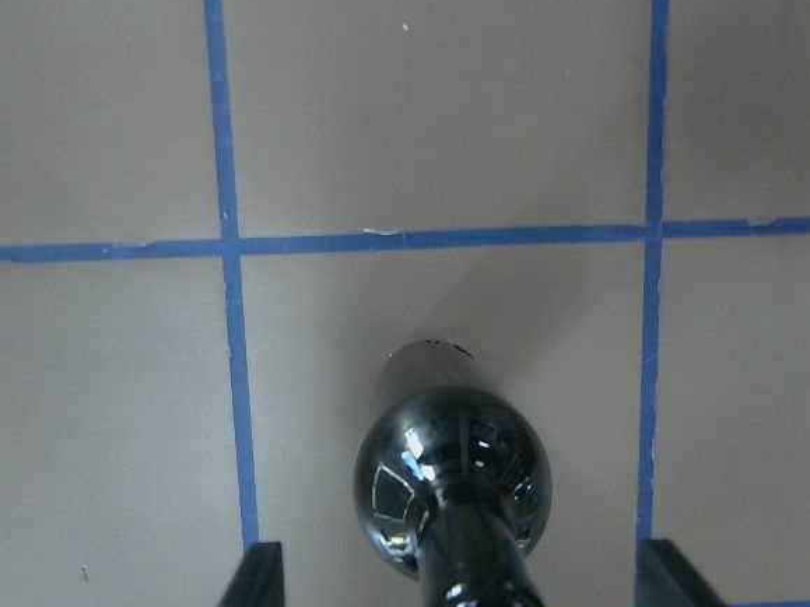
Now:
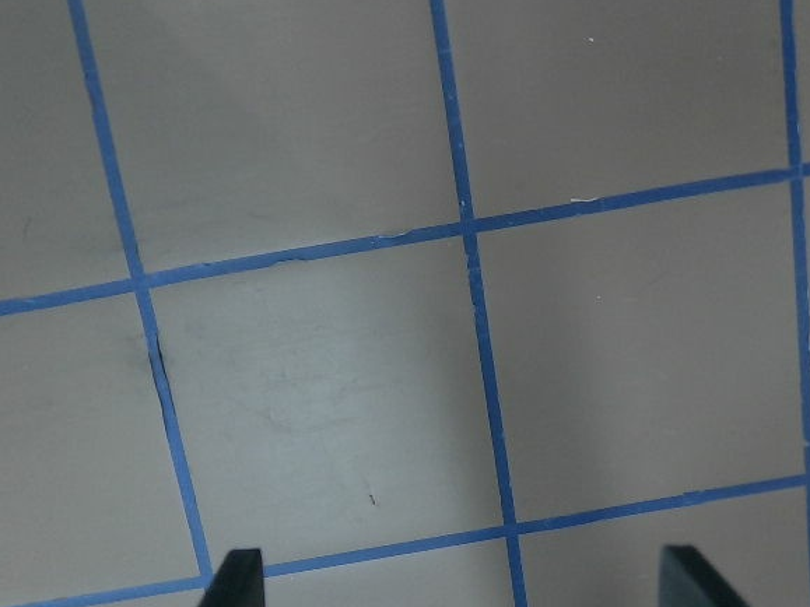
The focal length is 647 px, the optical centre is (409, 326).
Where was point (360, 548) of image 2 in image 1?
out of view
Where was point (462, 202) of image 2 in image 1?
[224, 214]
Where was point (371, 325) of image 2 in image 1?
[97, 354]
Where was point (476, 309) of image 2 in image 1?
[232, 352]
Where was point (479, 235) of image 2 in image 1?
[243, 259]
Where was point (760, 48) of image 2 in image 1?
[621, 68]
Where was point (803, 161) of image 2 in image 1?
[663, 220]
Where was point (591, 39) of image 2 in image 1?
[405, 29]
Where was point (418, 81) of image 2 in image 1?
[180, 54]
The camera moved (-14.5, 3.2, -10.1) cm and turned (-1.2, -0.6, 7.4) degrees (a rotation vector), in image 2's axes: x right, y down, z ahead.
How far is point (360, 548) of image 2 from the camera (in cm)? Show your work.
Same point in image 1: out of view, so can't triangulate
Depth: about 50.4 cm
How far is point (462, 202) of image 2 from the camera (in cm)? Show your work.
Same point in image 1: (224, 214)
Lens distortion: small
Corrected for the turn = (224, 214) rotated by (1.2, 0.6, -7.4) degrees = (217, 225)
Shift in x = 217 - 462 = -245 px
Pixels from centre = 217 - 409 = -192 px
Depth = (focal length * move right - pixels from centre * move ahead) / shift = (647 * (-14.5) - (-192) * (-10.1)) / (-245) = (-9381.5 - 1939.2) / (-245) = -11320.7 / (-245) = 46.2 cm
